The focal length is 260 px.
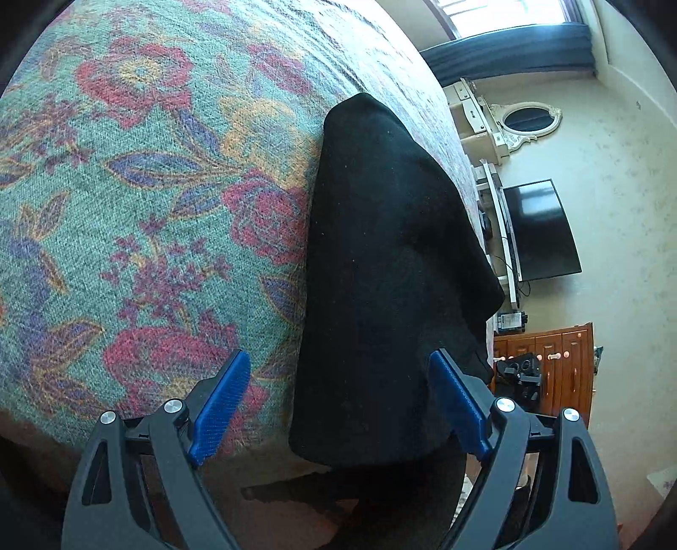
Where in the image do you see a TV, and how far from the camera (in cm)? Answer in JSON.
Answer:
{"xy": [542, 231], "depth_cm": 144.8}

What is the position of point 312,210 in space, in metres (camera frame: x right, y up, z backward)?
(-0.016, 0.044, -0.152)

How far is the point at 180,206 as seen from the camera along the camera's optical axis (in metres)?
0.095

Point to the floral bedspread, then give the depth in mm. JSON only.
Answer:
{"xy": [140, 203], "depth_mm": 80}

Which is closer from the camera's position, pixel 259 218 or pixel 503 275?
pixel 259 218

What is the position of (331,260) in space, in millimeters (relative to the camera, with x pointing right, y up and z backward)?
(-4, 12, -133)

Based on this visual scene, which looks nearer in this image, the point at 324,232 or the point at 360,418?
the point at 360,418

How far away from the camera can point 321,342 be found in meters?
0.122

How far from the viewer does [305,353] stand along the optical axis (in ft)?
0.408

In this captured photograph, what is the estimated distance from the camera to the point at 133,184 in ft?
0.252

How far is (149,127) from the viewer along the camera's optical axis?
0.080 m

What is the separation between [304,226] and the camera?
0.156m

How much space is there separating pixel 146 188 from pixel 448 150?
2.643ft

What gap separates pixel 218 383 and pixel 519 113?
345.0 centimetres

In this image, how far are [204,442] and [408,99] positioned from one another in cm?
62.0

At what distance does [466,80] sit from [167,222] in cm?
349.1

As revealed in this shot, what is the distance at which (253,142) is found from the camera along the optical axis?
0.426ft

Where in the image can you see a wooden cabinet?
(563, 364)

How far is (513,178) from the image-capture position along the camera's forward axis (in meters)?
1.895

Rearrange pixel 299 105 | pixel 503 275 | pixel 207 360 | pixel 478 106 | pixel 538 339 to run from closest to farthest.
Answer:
pixel 207 360 < pixel 299 105 < pixel 538 339 < pixel 503 275 < pixel 478 106
